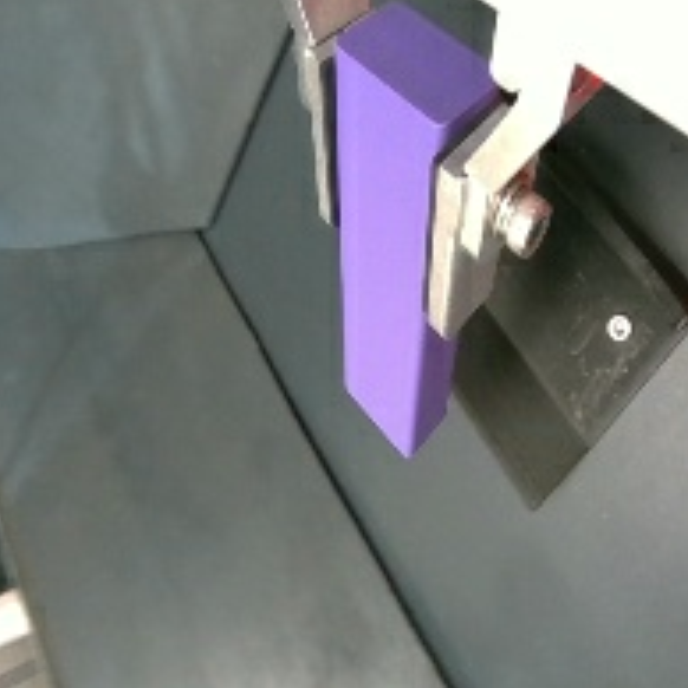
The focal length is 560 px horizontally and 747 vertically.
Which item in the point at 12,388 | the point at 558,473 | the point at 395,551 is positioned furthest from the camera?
the point at 12,388

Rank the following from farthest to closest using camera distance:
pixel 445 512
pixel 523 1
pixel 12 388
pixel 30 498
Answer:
pixel 12 388 → pixel 30 498 → pixel 445 512 → pixel 523 1

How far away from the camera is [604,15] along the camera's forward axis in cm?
7.0

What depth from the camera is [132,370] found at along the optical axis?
438 millimetres

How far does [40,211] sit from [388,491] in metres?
0.34

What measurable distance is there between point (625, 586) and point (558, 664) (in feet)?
0.18

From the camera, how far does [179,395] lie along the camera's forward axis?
0.43m

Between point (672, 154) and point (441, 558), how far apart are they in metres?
0.22

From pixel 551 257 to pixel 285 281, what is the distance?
0.20 m

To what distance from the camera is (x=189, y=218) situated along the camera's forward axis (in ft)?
1.52

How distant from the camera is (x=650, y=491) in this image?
0.882 feet

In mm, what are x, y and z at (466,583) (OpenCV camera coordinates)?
(77, 112, 340)

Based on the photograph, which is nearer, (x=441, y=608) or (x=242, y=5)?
(x=441, y=608)

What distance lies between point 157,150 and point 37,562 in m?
0.24

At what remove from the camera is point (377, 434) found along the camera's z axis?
14.82 inches

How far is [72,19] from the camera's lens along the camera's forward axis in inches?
15.90

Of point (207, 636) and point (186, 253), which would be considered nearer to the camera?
point (207, 636)

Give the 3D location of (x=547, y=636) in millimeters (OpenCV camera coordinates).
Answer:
(117, 126, 308)

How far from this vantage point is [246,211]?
17.46 inches

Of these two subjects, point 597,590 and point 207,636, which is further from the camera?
point 207,636

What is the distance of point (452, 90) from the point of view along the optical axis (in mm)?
115

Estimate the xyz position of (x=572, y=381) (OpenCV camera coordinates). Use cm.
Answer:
(12.1, 1.5, 28.4)

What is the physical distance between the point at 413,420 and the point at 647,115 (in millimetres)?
184
